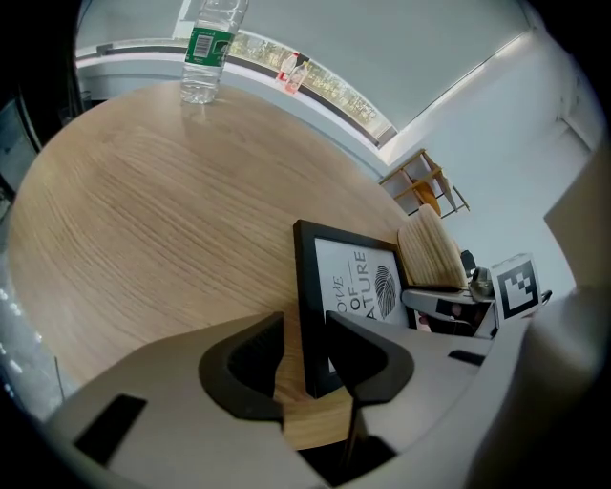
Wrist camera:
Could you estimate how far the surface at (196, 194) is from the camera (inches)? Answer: Roughly 4.1 in from the viewpoint.
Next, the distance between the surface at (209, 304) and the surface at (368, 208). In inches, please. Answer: About 10.8 in, straight-line.
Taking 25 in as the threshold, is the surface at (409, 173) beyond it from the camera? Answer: Yes.
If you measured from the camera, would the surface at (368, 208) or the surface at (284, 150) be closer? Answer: The surface at (284, 150) is closer to the camera.
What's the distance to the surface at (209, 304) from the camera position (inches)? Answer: Around 3.3 in.
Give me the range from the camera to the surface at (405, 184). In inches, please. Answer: 48.2 in or so.
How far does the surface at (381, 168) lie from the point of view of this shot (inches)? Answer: The depth is 43.6 in.
